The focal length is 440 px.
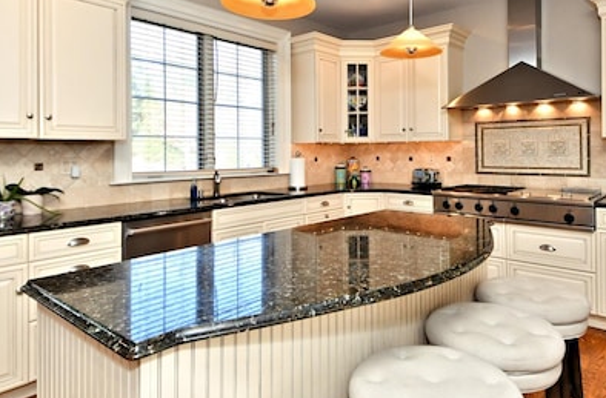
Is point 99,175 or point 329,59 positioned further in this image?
point 329,59

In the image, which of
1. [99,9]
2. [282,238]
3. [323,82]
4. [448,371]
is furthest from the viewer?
[323,82]

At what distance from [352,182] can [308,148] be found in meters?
0.59

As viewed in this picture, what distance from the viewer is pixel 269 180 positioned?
14.3 feet

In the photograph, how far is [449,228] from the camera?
200cm

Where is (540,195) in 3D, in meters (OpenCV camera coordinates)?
(1.84, -0.02, 3.24)

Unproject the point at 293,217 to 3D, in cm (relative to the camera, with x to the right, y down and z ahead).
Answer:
(-6, 14, 384)

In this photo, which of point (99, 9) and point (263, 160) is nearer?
point (99, 9)

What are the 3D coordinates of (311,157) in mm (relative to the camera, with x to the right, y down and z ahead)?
(110, -456, 4740)

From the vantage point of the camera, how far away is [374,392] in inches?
47.4

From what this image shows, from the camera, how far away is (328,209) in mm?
4134

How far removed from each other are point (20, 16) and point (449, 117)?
3.33m

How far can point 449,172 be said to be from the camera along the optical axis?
4.36 m

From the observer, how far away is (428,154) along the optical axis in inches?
178

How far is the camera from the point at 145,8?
3.31 metres

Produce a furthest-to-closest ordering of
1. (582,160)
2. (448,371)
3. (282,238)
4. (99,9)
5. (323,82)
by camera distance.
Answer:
(323,82), (582,160), (99,9), (282,238), (448,371)

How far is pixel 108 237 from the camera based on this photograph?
108 inches

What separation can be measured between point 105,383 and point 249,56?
3487 millimetres

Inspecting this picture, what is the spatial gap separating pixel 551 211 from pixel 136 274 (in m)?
2.80

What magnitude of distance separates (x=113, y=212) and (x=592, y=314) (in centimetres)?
329

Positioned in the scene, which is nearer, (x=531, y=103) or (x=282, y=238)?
(x=282, y=238)

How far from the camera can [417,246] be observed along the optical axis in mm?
1662

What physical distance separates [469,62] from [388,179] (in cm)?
155
